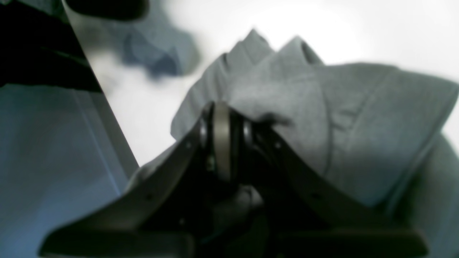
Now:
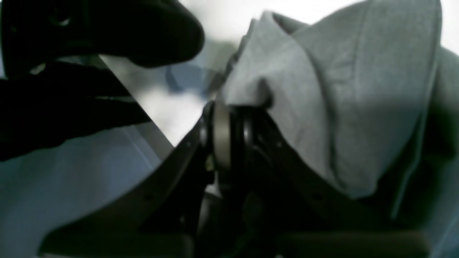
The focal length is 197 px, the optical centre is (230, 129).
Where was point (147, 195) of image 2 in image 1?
on the gripper
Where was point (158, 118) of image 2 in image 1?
[101, 68]
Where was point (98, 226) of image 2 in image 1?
on the gripper
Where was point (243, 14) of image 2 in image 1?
out of view
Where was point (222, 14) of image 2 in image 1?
out of view
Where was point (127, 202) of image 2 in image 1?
on the gripper
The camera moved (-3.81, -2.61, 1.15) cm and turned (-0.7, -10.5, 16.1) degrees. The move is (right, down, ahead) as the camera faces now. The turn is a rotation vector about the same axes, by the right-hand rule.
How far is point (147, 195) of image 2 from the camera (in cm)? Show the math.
Same point in image 1: it moves with the camera, so can't triangulate
Depth by eye ~ 5.9 cm
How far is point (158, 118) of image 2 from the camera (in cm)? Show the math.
Same point in image 1: (101, 68)
Lens distortion: small
With the camera's turn undone = (101, 68) rotated by (0.7, 10.5, -16.1) degrees = (136, 101)
Parallax in x = 136 - 158 = -22 px
Pixels from centre = 136 - 230 = -94 px
Depth = (focal length * move right - pixels from centre * move ahead) / parallax = (197 * (-3.81) - (-94) * 1.15) / (-22) = (-750.57 - (-108.1)) / (-22) = -642.47 / (-22) = 29.2 cm
